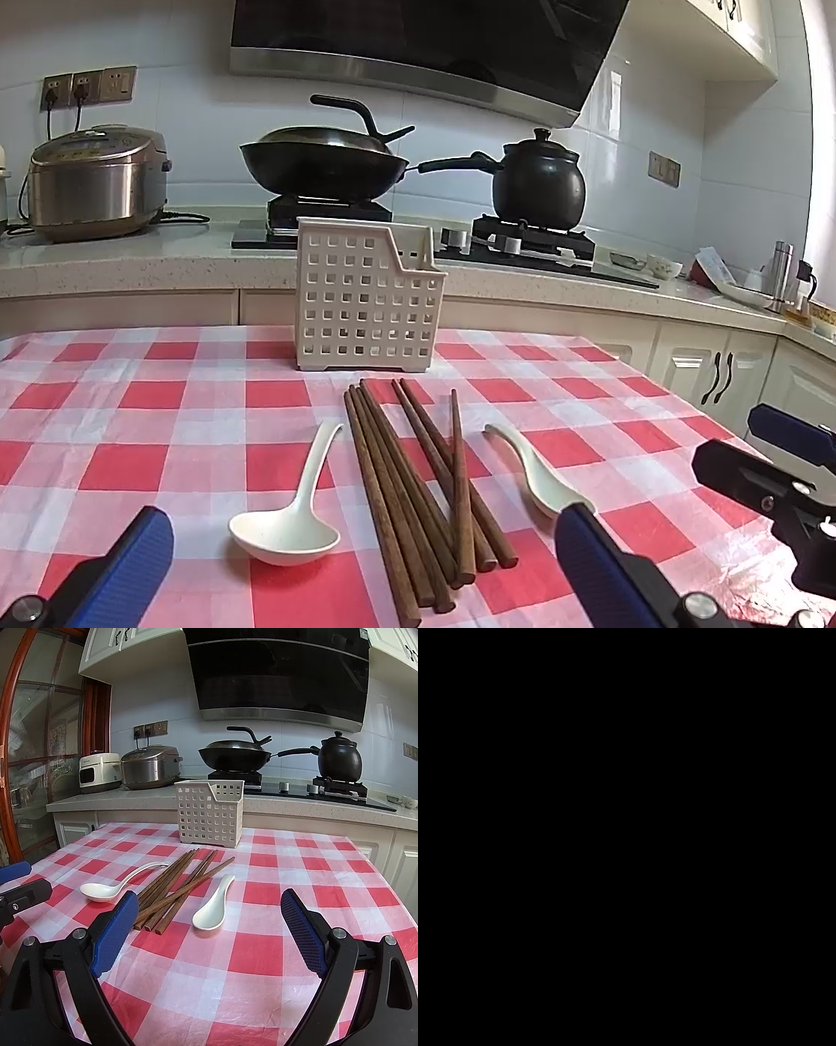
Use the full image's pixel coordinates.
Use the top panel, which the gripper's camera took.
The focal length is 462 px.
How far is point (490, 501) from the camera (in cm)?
28.7
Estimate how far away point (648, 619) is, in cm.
6.4
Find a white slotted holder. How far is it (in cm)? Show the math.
Location: (362, 296)
Opposite edges: (296, 295), (442, 300)
Size in pixels = √((442 − 296)² + (300 − 295)²) = 146 px
True size ≈ 14.6 cm
Depth = focal length × true size ÷ size in pixels = 462 × 14.6 ÷ 146 = 46.2 cm
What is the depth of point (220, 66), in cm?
89.1
